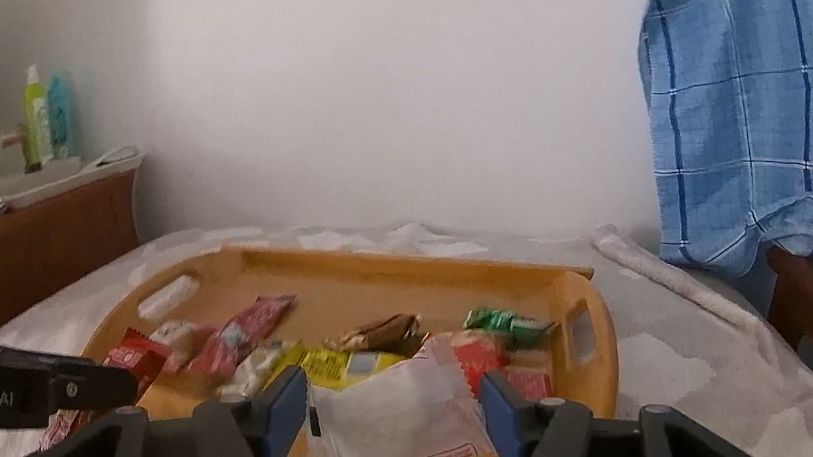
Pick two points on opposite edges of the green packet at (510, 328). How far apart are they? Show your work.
True span ~ 5.6 cm
Edge pixels: (467, 317), (544, 338)
Span in pixels = sqrt((544 - 467)**2 + (338 - 317)**2) = 80 px
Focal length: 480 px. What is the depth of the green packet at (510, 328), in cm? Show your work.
Depth = focal length * true span / span in pixels = 480 * 5.6 / 80 = 33.6 cm
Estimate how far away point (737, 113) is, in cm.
45.8
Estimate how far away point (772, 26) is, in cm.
37.4
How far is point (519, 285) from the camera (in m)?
0.423
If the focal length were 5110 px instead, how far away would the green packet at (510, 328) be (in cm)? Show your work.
Depth = focal length * true span / span in pixels = 5110 * 5.6 / 80 = 357.7 cm
